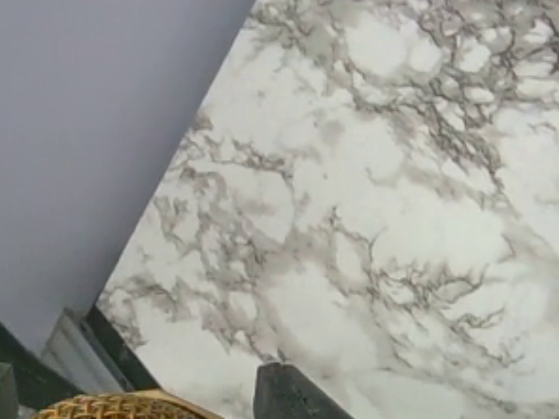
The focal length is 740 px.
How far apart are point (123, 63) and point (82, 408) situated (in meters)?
0.688

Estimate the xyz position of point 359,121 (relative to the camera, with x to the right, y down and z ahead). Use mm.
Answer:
(61, -68, 613)

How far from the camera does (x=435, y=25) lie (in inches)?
23.37

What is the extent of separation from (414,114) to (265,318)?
0.639 ft

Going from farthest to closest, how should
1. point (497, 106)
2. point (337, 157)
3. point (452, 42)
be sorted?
1. point (337, 157)
2. point (452, 42)
3. point (497, 106)

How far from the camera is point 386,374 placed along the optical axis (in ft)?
1.670

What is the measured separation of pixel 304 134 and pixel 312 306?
0.516ft

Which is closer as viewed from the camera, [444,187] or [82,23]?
[444,187]

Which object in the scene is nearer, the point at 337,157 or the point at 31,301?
the point at 337,157

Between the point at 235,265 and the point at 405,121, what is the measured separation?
0.623ft

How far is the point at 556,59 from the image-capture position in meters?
0.510

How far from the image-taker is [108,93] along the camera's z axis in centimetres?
76.4

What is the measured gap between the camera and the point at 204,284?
675 millimetres

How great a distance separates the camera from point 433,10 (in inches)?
23.66

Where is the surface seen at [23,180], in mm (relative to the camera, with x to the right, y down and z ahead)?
(-264, -31, 744)

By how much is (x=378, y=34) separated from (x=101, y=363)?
41.4 centimetres

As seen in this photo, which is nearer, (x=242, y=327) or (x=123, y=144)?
(x=242, y=327)

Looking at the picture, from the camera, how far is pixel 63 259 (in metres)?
0.800

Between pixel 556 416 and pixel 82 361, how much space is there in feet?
1.665

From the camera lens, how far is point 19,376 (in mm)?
250

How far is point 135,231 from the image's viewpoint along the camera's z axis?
788mm

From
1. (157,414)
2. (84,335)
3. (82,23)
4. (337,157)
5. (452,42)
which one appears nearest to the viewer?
(157,414)

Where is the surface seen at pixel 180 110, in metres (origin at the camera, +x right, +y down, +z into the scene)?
(-0.110, -0.107, 0.818)
